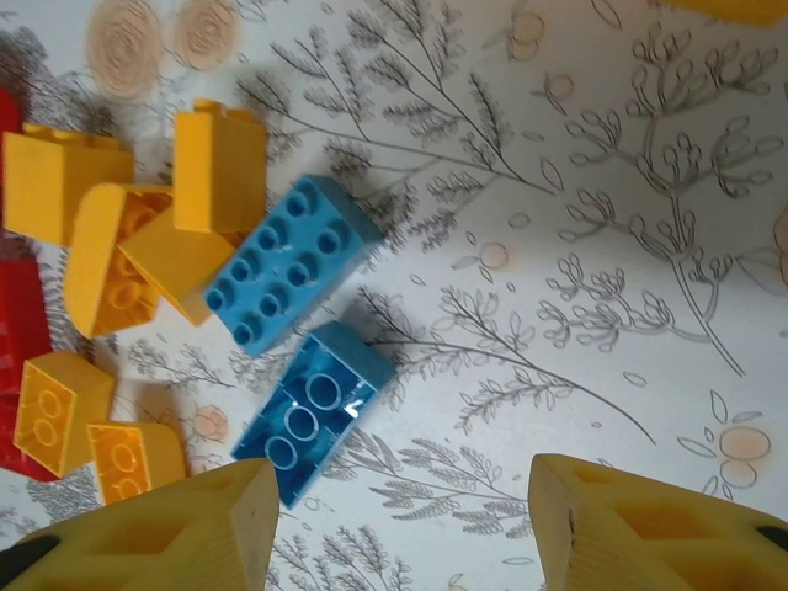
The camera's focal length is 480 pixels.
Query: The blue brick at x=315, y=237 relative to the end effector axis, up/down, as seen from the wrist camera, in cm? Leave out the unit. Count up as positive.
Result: 2.3
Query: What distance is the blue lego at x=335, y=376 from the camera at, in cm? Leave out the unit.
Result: 16.3
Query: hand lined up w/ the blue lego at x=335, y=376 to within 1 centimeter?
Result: no
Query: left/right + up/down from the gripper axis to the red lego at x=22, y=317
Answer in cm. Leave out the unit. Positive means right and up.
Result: [-18.0, -3.4]
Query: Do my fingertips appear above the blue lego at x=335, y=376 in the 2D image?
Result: no
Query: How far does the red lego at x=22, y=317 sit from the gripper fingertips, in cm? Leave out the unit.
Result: 22.7
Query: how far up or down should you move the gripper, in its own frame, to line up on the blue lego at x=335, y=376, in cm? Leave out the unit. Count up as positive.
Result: -2.2
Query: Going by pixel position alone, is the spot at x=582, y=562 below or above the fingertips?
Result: below
